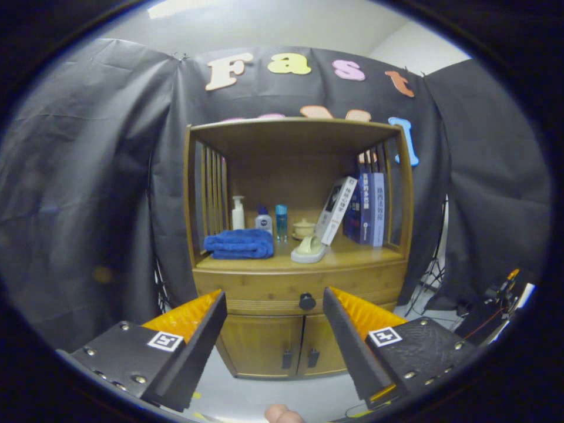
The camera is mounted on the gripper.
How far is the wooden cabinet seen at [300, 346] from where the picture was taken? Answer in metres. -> 0.431 m
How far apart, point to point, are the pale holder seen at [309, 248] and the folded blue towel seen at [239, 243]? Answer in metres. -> 0.172 m
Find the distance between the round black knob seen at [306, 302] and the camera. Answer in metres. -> 0.378 m
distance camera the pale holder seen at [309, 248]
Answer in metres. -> 0.451 m
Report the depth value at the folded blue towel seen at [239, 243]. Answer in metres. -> 0.468 m
